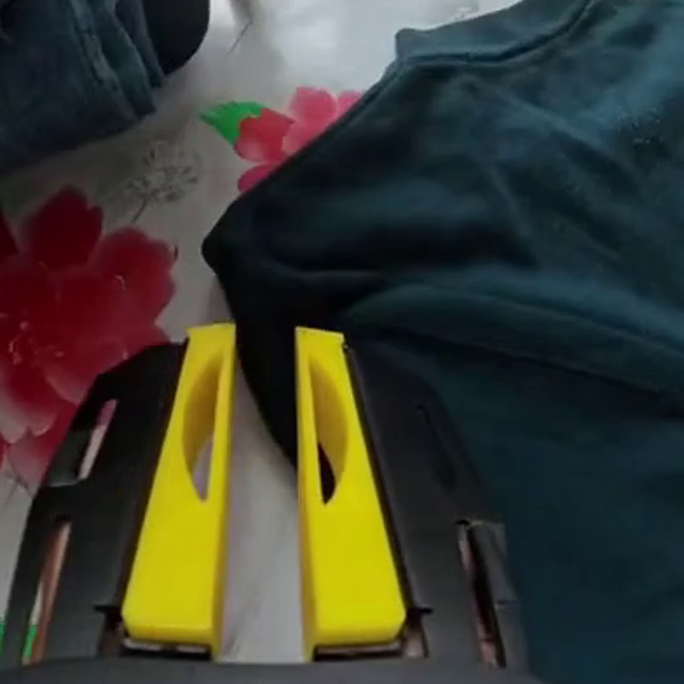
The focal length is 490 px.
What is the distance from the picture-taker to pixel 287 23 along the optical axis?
231 millimetres

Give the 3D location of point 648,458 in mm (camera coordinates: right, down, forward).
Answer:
(143, 53, 203)

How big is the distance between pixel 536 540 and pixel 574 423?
0.170 feet

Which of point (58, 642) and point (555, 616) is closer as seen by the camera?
point (58, 642)

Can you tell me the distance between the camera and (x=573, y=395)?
0.20 metres

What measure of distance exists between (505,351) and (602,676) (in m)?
0.16

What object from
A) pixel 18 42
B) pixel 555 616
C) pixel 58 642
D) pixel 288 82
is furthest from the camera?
pixel 288 82

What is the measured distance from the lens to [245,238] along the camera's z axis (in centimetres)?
18.6

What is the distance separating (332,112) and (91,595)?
225mm

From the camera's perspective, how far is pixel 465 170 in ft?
0.72

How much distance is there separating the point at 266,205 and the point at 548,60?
0.19m

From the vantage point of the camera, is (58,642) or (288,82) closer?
(58,642)

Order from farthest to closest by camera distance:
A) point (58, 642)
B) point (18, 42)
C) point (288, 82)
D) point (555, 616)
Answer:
point (288, 82) → point (555, 616) → point (18, 42) → point (58, 642)

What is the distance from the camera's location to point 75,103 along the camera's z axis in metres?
0.12

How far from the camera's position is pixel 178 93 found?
0.22 meters

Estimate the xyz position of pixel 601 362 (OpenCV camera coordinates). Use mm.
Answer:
(117, 9, 206)

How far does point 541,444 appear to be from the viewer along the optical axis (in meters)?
0.20

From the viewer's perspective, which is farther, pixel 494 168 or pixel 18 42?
pixel 494 168

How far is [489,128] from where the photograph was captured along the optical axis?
225mm

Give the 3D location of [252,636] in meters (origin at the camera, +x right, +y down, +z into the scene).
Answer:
(-0.035, 0.124, 0.183)

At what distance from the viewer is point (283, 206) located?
20.2 cm

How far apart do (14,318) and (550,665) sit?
0.28 m
